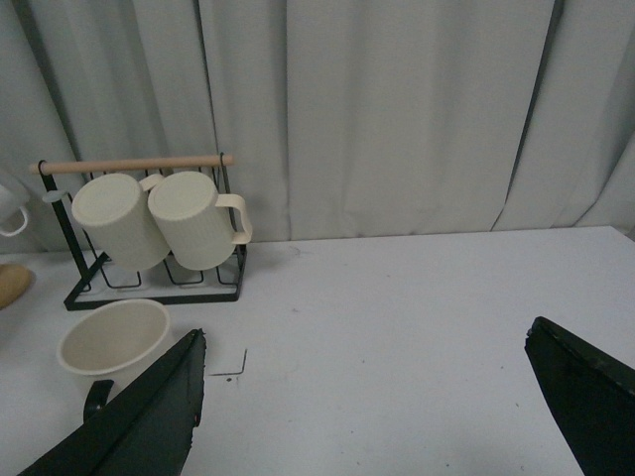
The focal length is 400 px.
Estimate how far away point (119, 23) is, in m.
0.456
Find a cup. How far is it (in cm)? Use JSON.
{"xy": [189, 208], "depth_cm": 41.9}
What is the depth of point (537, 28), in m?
0.459
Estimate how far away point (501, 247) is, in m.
0.610
